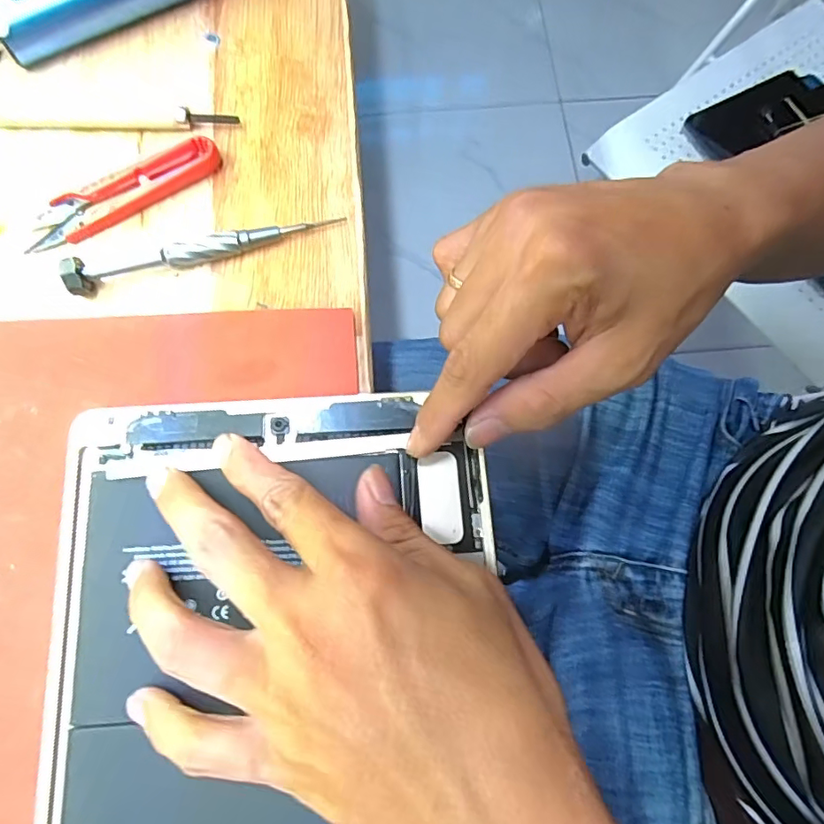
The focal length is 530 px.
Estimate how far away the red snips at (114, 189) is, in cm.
25.4
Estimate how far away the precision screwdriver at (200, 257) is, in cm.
24.4
